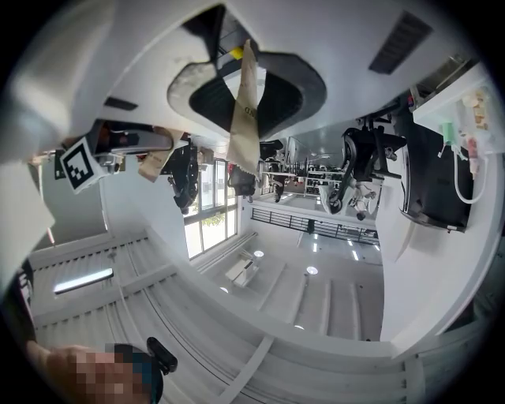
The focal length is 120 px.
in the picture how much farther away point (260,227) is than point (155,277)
5.3m
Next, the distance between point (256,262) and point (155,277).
5.0m
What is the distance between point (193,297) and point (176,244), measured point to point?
2.7m
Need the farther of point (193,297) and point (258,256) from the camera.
point (258,256)
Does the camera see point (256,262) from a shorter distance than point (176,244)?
no
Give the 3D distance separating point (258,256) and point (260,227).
1.7m
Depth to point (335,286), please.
4.3m
